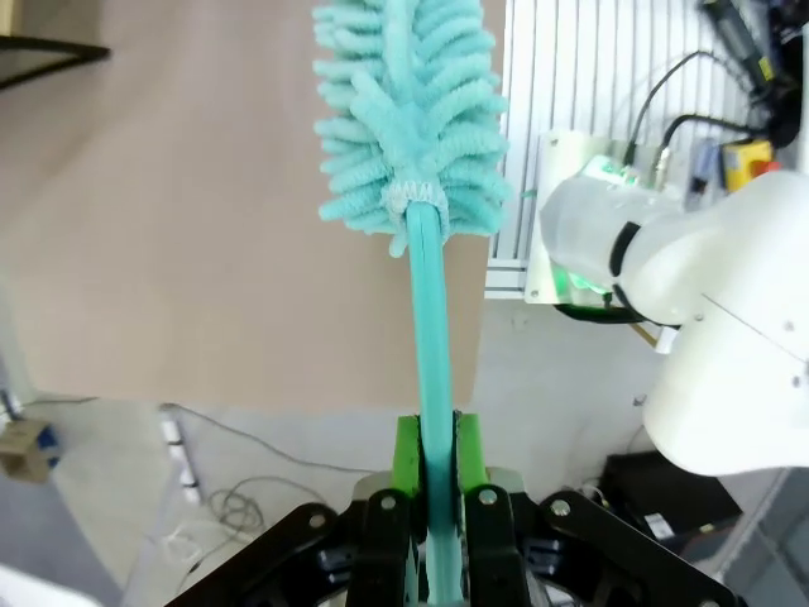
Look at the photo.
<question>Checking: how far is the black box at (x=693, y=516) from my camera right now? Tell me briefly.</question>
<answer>It's roughly 133.8 centimetres from the lens.</answer>
